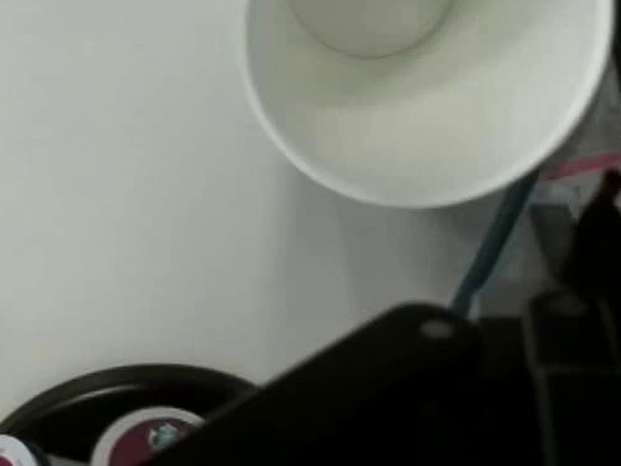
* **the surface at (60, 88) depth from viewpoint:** 0.33 m
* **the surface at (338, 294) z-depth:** 0.39 m
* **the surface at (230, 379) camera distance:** 0.40 m
